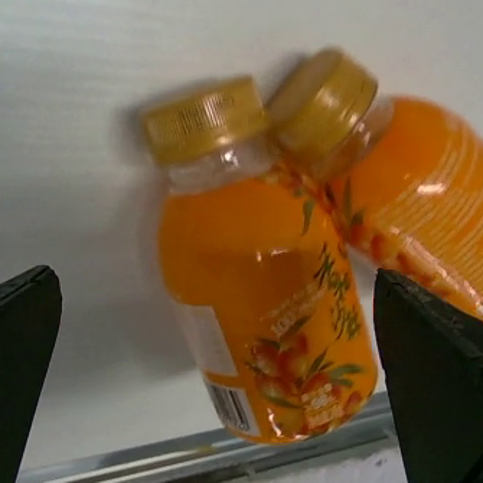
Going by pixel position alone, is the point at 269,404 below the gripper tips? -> yes
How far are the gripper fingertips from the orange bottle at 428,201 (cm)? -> 8.1 cm
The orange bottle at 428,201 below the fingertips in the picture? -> no
